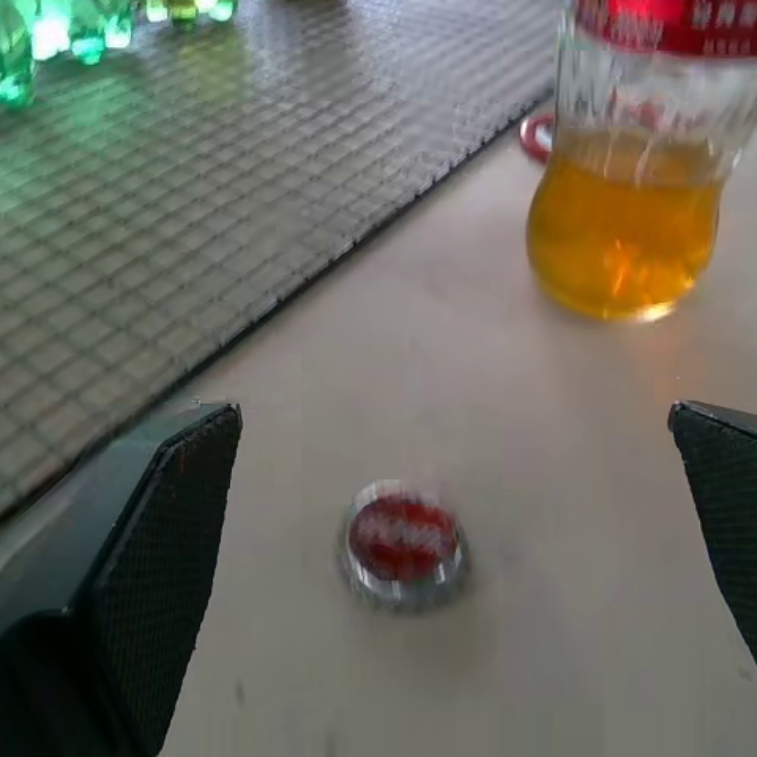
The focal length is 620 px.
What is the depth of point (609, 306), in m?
0.18
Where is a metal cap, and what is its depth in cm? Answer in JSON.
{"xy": [404, 552], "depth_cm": 12.9}
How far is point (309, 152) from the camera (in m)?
0.24
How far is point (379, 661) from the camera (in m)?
0.11
